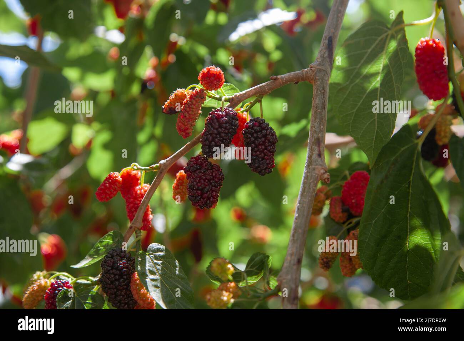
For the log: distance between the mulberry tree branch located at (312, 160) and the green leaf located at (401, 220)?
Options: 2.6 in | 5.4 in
2.6 in
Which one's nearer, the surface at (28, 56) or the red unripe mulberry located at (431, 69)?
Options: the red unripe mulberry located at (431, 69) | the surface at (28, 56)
the red unripe mulberry located at (431, 69)
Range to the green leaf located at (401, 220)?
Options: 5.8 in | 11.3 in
11.3 in
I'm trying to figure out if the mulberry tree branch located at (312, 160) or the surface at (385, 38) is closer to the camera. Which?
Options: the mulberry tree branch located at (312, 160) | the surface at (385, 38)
the mulberry tree branch located at (312, 160)
